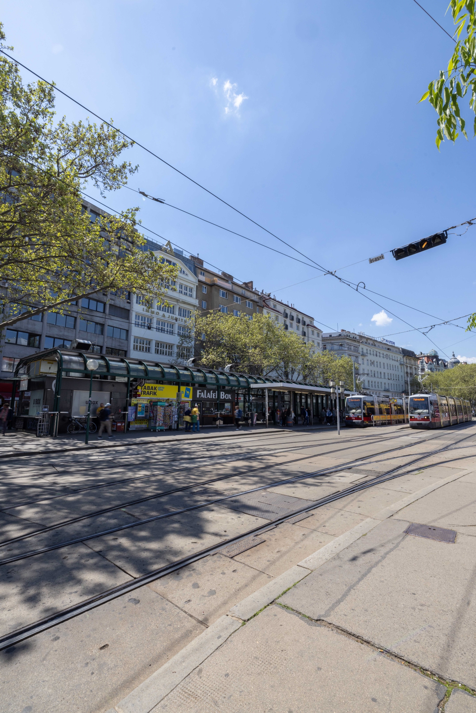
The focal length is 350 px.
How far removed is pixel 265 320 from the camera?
38250 millimetres

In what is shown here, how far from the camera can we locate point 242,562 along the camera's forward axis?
4129 millimetres

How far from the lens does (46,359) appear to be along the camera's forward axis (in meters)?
17.8

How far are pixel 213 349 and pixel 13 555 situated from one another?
34033 millimetres

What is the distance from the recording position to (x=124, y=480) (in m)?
8.22

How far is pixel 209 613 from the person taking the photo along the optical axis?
10.3ft

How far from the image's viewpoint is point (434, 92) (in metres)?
3.19

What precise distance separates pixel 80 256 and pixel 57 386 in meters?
6.40

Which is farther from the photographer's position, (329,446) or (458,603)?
(329,446)

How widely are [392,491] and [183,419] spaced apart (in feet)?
51.3

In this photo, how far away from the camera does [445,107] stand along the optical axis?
10.8ft

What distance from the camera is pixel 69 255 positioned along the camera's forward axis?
1370cm

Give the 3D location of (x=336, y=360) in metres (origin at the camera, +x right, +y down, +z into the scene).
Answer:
(14.83, 0.55, 53.00)

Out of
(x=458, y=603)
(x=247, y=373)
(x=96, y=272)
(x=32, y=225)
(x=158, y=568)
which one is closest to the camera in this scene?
(x=458, y=603)

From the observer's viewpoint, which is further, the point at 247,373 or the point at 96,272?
the point at 247,373

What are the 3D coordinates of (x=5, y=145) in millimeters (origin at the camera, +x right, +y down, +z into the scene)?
(-7110, -6450, 10789)

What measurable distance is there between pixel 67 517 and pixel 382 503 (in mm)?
5393

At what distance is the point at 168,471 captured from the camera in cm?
932

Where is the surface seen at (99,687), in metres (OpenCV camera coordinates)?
(-0.90, 2.16, 2.30)

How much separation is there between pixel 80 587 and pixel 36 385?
1789cm

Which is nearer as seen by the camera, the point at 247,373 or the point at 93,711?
the point at 93,711

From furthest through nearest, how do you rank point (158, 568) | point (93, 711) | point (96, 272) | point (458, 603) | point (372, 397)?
point (372, 397)
point (96, 272)
point (158, 568)
point (458, 603)
point (93, 711)

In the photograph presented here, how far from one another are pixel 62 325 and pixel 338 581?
36106mm
